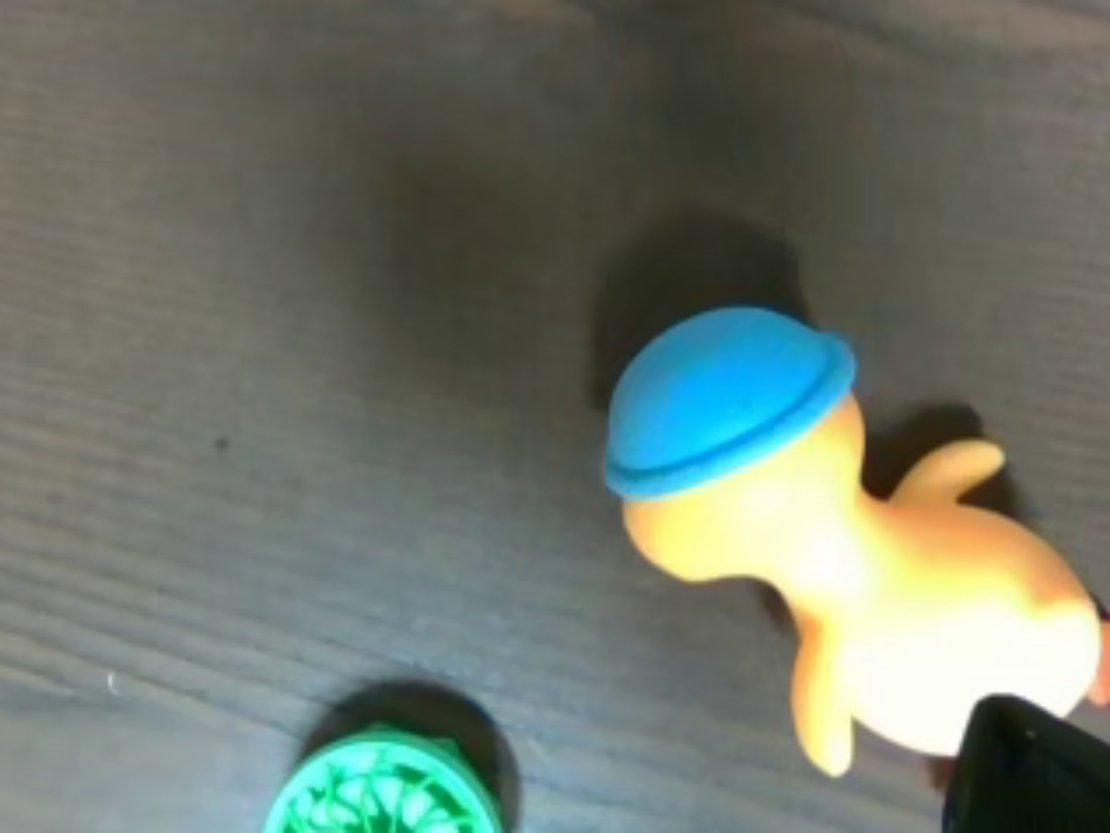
[INFO] true length of the blue cap: 4.7 cm
